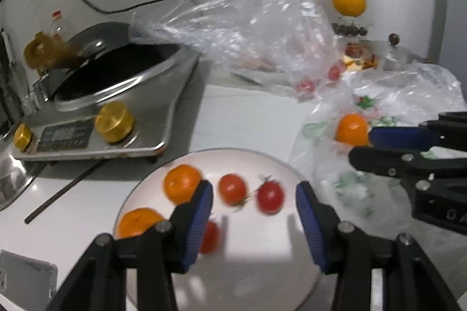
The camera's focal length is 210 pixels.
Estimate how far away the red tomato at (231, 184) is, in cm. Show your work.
Actual span ≈ 2.9 cm
Opposite edges: (229, 173), (235, 205)
Span in pixels = √((235 − 229)² + (205 − 173)²) = 33 px
Depth = focal length × actual span ÷ span in pixels = 210 × 2.9 ÷ 33 = 18.5 cm
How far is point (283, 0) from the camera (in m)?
0.29
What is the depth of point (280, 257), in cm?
14.6
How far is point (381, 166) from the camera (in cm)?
11.2
